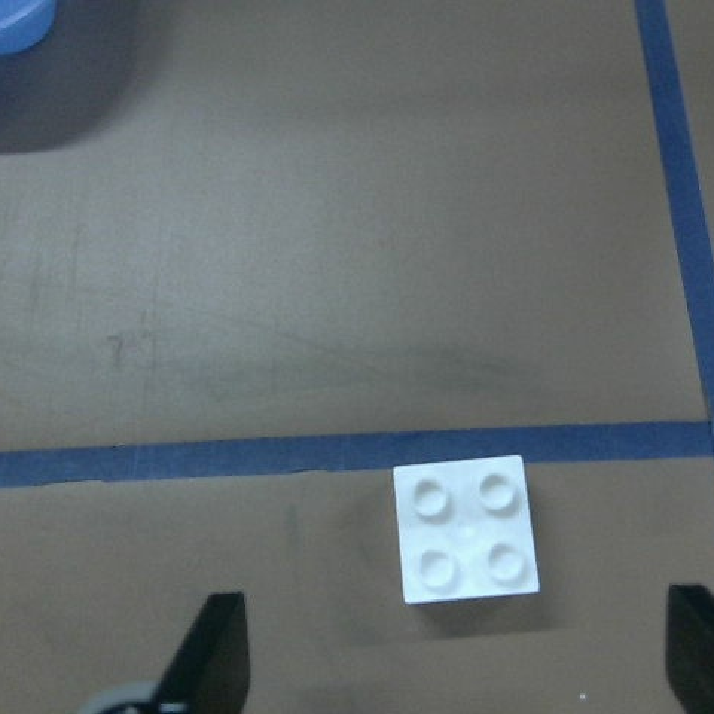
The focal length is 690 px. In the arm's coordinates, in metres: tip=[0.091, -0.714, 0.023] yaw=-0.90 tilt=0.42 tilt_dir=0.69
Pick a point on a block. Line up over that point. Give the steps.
Block: pixel (466, 527)
Spot straight below the gripper: (450, 608)
Offset right in the picture ≈ 0.004 m
Offset up in the picture ≈ 0.019 m
Picture right, in the arm's axes = (cos(yaw), sin(yaw)) = (cos(-0.90), sin(-0.90)) = (0.622, -0.783)
Picture up, in the arm's axes = (-sin(yaw), cos(yaw)) = (0.783, 0.622)
Move = offset right * picture right + offset up * picture up = 0.004 * (0.622, -0.783) + 0.019 * (0.783, 0.622) = (0.017, 0.009) m
Target = tip + move = (0.091, -0.714) + (0.017, 0.009) = (0.108, -0.705) m
Distance to move = sqrt(0.017^2 + 0.009^2) = 0.019 m
Already lined up (within 0.02 m)? 0.019 < 0.02, so yes
